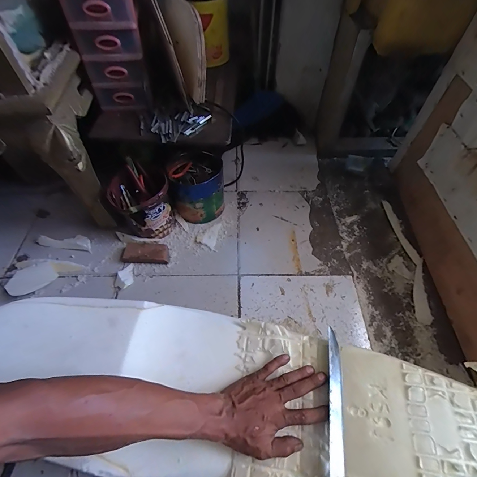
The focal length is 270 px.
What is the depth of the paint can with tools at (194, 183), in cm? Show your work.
Endpoints: (195, 151), (196, 224)
Real span ≈ 20.5 cm
Span in pixels = sqrt((196 - 195)^2 + (224 - 151)^2) = 73 px
Distance from the camera = focal length * real span / span in pixels = 270 * 20.5 / 73 = 75.8 cm
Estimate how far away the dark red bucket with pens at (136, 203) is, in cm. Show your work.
Endpoints: (139, 162), (139, 237)
Real span ≈ 19.5 cm
Span in pixels = 237 - 162 = 75 px
Distance from the camera = focal length * real span / span in pixels = 270 * 19.5 / 75 = 70.2 cm
